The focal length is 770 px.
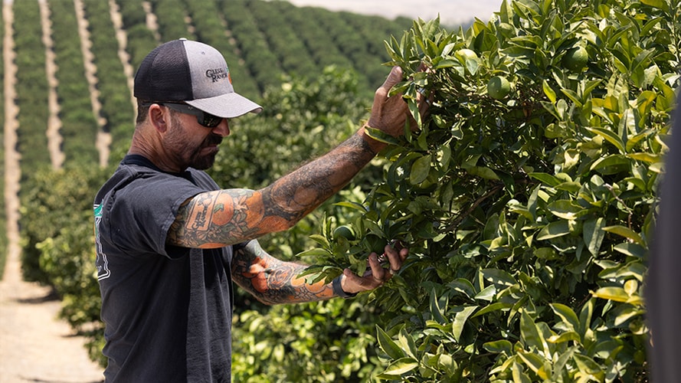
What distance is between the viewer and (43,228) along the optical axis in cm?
1720

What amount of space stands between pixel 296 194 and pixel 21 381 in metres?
10.8

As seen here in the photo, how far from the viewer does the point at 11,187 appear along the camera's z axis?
3009 cm

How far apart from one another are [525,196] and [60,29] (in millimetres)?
42529

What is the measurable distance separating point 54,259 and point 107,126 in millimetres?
23344

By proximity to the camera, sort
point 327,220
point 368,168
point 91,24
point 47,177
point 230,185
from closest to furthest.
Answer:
1. point 327,220
2. point 368,168
3. point 230,185
4. point 47,177
5. point 91,24

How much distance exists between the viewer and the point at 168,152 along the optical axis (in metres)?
2.46

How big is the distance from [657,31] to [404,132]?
0.64 meters

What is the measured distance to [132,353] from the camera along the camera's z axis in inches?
93.2

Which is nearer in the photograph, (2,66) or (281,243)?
(281,243)

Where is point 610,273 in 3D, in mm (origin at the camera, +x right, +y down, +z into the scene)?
(439, 134, 1249)

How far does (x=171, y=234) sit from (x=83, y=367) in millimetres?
11836

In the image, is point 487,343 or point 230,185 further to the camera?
point 230,185

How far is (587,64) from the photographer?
176 cm

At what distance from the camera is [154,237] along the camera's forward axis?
2.12m

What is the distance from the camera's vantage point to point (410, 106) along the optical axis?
1.74m

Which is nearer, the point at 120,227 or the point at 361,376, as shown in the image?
the point at 120,227

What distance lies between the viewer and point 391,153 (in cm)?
190

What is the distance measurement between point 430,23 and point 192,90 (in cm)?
84

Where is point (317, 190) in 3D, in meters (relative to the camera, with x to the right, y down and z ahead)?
(-0.06, 0.00, 2.05)

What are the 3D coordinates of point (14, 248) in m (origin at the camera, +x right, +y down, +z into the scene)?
(-10.91, 1.91, 25.80)

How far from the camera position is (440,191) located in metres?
1.92

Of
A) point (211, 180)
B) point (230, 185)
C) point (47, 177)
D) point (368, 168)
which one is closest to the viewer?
point (211, 180)
